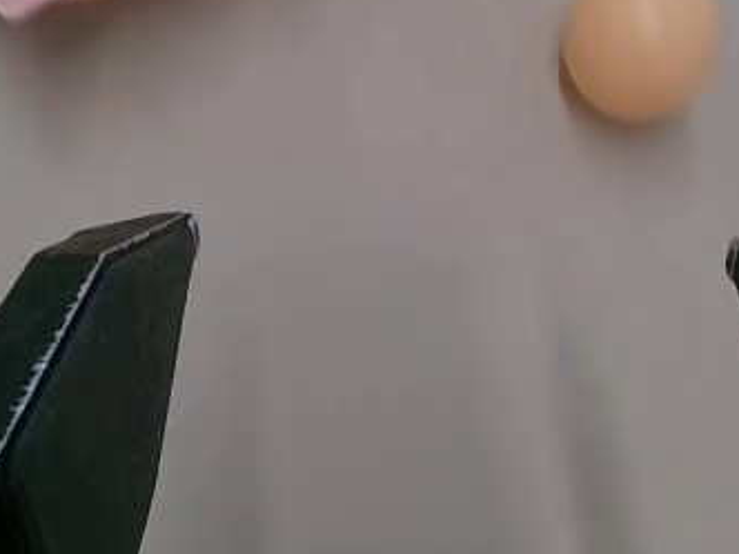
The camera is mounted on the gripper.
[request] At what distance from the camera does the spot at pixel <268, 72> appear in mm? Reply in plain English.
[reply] Relative to the camera, the spot at pixel <268, 72> sits at a depth of 204 millimetres.
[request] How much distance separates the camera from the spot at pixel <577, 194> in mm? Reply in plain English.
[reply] From the look of it, the spot at pixel <577, 194> is 218 millimetres from the camera.
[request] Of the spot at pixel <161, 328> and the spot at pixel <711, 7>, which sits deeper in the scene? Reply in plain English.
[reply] Checking the spot at pixel <161, 328> against the spot at pixel <711, 7>, the farther from the camera turns out to be the spot at pixel <711, 7>.
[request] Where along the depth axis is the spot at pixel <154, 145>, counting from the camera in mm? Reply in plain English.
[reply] In camera coordinates, the spot at pixel <154, 145> has a depth of 192 millimetres.
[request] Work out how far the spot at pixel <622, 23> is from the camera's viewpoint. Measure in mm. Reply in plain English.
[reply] Relative to the camera, the spot at pixel <622, 23> sits at a depth of 206 millimetres.
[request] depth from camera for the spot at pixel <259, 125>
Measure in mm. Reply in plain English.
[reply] The depth at the spot at pixel <259, 125> is 199 millimetres.
